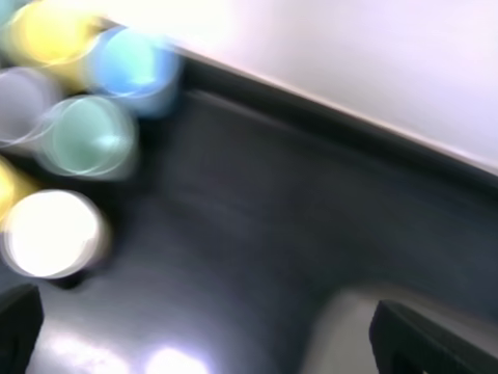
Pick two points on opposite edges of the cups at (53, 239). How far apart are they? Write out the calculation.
True size ≈ 8.3 cm
Endpoints: (53, 189), (53, 278)
Apparent size = 278 − 189 = 89 px
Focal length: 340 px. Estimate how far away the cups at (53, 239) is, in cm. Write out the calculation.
Depth = focal length × true size / apparent size = 340 × 8.3 / 89 = 31.7 cm
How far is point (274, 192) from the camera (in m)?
0.397
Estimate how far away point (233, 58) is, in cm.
37.1
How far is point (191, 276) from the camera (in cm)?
38.1
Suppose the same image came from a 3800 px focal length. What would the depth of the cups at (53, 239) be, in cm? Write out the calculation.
Depth = focal length × true size / apparent size = 3800 × 8.3 / 89 = 354.4 cm
